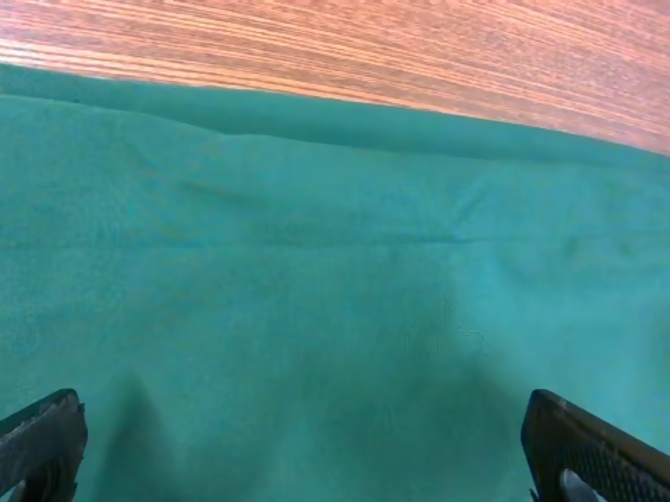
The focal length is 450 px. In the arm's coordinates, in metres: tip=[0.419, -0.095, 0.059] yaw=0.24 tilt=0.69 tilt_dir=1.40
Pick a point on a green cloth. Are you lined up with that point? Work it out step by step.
Green cloth: at (304, 274)
Going straight down, the gripper lands at: (240, 377)
Error right in the image ≈ 0.024 m
Error up in the image ≈ 0.037 m
Image right, in the arm's axes = (cos(yaw), sin(yaw)) = (cos(0.24), sin(0.24)) = (0.971, 0.238)
Image up, in the arm's axes = (-sin(yaw), cos(yaw)) = (-0.238, 0.971)
Move = error right * image right + error up * image up = 0.024 * (0.971, 0.238) + 0.037 * (-0.238, 0.971) = (0.014, 0.042) m
Goal = tip + move = (0.419, -0.095) + (0.014, 0.042) = (0.433, -0.053) m
Distance to move = sqrt(0.014^2 + 0.042^2) = 0.044 m
Lined up (within 0.02 m)? 0.044 >= 0.02, so no
